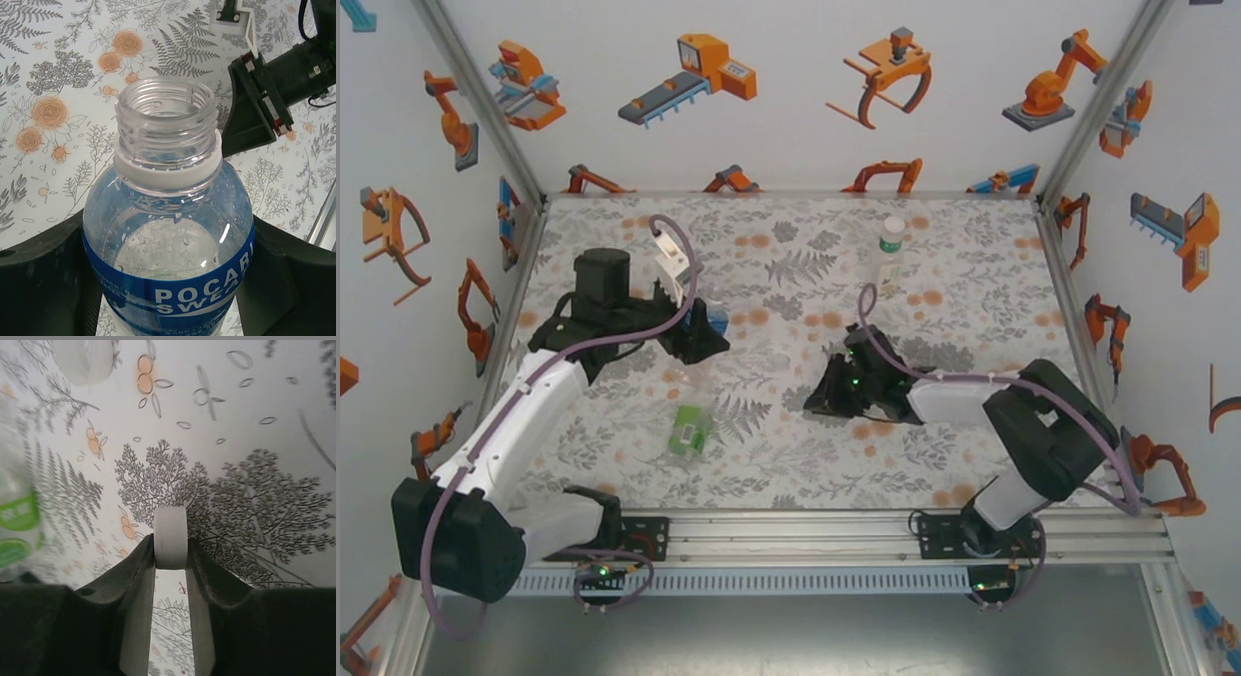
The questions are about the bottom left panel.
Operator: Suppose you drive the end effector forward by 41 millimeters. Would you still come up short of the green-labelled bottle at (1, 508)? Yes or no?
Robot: Yes.
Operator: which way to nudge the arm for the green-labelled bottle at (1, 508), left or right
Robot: Left.
